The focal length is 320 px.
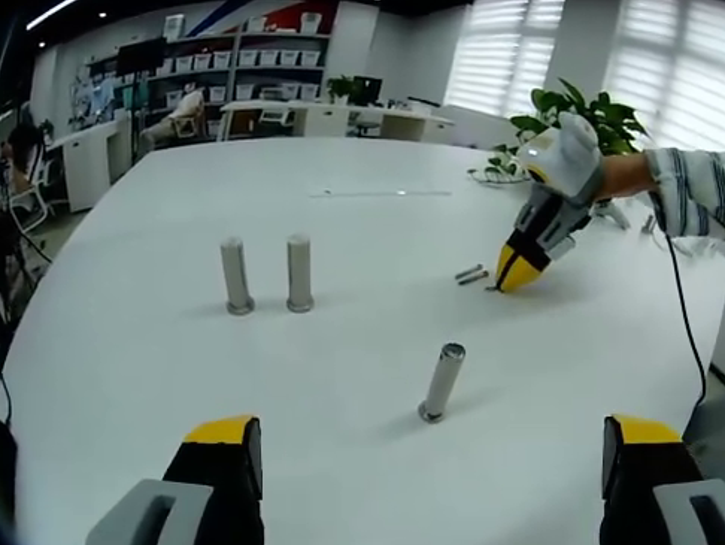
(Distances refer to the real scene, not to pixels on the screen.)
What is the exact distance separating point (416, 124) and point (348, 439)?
3550mm

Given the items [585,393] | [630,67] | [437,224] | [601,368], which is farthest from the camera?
[630,67]

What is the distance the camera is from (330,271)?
1.104 feet

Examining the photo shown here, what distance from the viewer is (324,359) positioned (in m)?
0.234

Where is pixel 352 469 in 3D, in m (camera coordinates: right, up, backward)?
(-0.011, -0.115, -0.160)

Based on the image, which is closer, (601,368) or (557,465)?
(557,465)

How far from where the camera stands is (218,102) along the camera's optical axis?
4172mm

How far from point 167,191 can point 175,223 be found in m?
0.170

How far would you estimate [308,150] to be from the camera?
84.0 centimetres

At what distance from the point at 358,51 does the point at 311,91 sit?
107.6 cm

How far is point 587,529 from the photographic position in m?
0.108

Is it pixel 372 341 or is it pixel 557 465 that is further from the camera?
pixel 372 341

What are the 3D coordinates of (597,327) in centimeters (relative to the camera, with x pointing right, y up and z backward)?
(26.7, -6.3, -28.6)

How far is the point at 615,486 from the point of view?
0.175 ft

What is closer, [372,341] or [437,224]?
[372,341]

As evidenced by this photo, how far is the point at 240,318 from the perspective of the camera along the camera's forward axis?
0.857ft

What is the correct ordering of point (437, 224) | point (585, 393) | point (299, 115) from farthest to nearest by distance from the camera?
point (299, 115) > point (437, 224) > point (585, 393)

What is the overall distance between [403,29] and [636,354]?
6.139 meters

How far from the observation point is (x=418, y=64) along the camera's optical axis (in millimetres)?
4306

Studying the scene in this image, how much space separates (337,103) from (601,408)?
3.570m

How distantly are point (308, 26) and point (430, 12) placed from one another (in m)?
1.999

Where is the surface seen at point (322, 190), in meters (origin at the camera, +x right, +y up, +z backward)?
(-0.074, 0.146, -0.554)

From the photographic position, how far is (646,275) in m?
0.431
